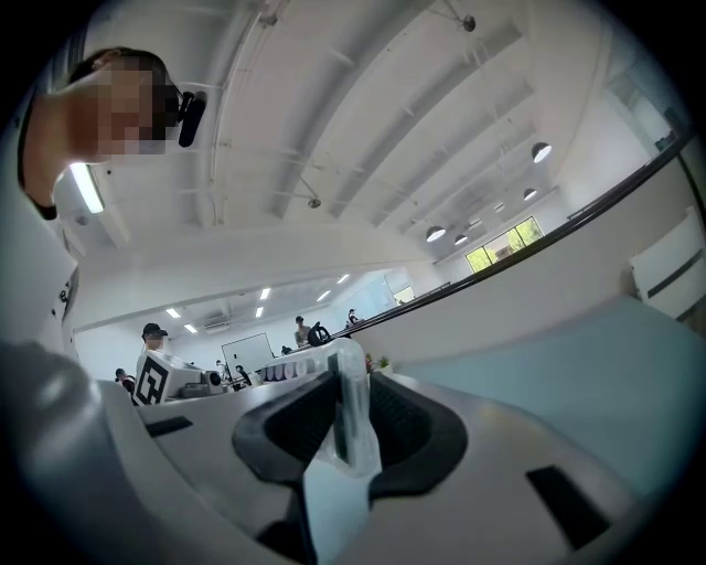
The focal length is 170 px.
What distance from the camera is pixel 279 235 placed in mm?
2982

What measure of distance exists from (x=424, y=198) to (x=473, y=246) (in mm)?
2854

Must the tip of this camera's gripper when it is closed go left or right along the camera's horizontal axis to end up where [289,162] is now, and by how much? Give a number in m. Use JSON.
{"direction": "left", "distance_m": 0.987}

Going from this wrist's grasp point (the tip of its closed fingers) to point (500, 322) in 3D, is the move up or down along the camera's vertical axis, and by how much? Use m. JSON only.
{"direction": "down", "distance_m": 0.069}

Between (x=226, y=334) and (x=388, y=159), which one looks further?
(x=226, y=334)

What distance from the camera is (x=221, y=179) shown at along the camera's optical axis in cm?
162.1

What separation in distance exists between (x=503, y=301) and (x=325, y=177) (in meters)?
3.41

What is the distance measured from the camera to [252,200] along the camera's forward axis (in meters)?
2.43

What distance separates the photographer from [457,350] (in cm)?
57.9

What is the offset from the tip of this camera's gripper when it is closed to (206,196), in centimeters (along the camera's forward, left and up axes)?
(162.4, 205.0, 133.9)

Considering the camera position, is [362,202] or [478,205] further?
[478,205]

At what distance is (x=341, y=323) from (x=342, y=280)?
1.62 metres

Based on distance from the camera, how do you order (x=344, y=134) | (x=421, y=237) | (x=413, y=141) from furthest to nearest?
(x=421, y=237) > (x=413, y=141) > (x=344, y=134)

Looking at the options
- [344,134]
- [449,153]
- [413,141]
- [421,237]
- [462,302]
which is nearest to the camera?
[462,302]

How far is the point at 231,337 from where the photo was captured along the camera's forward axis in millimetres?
5150

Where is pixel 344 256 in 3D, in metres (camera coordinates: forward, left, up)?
(3.836, 0.167, 0.724)

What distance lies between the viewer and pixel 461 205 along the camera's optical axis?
16.629ft

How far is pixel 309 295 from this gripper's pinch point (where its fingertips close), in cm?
586.3

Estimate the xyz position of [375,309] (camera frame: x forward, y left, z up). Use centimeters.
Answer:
(562.7, -81.8, -76.3)

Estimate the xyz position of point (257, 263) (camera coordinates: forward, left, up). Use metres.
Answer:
(2.584, 1.602, 0.413)

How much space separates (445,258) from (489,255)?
5.570 feet

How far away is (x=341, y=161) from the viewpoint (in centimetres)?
270.9

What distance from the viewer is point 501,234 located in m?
4.59

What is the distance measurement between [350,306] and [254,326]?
3.78m

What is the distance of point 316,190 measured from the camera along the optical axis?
9.976ft

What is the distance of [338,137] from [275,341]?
6.29 meters

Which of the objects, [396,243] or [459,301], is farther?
[396,243]
